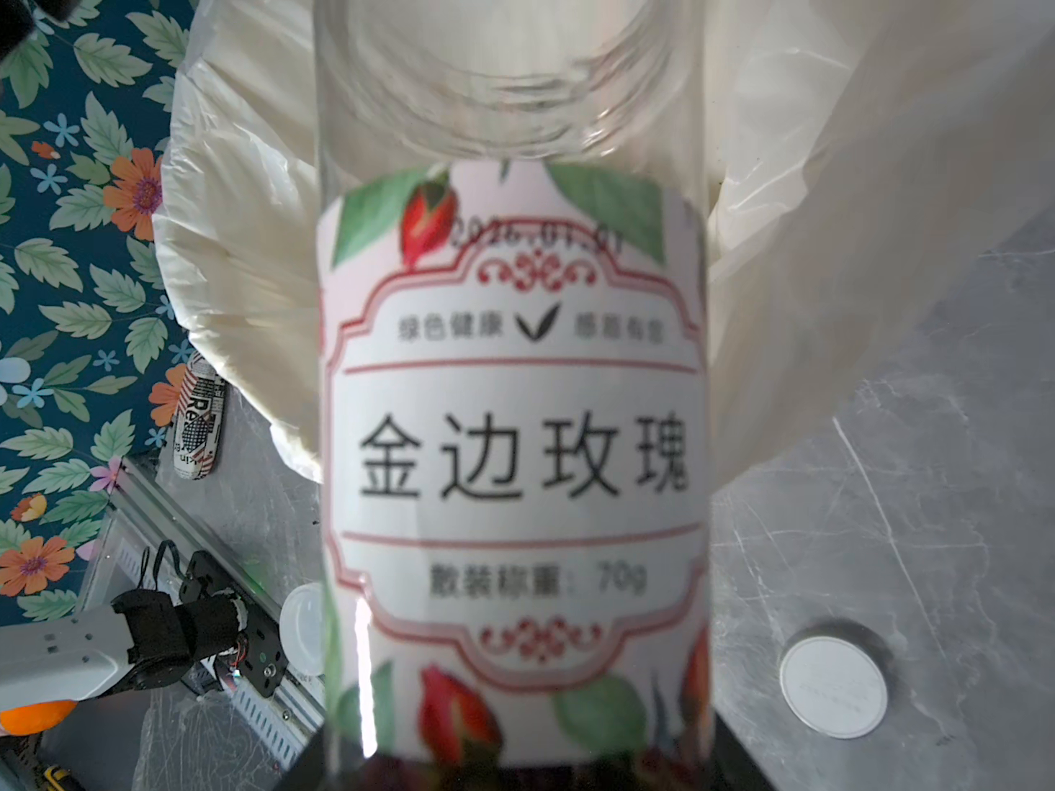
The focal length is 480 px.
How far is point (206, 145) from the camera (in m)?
0.199
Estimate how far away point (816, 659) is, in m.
0.346
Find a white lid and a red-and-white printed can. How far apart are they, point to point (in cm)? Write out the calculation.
White lid: at (834, 688), depth ~ 34.1 cm
Red-and-white printed can: at (205, 388), depth ~ 60.8 cm
Offset in the image plane ~ 64.8 cm
Depth offset = 60.8 - 34.1 = 26.7 cm
Total distance = sqrt(offset in the image plane**2 + depth offset**2) = sqrt(64.8**2 + 26.7**2) = 70.1 cm
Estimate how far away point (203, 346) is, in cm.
18.0
